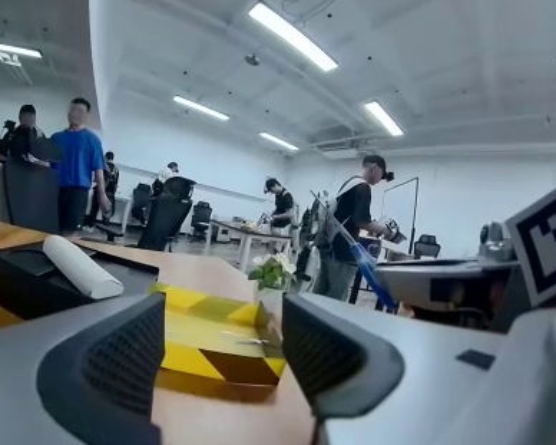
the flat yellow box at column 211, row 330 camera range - 0.38 m
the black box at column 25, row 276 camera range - 0.17 m
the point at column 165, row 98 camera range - 4.01 m
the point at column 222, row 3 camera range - 1.89 m
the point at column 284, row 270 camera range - 0.52 m
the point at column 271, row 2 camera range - 1.91 m
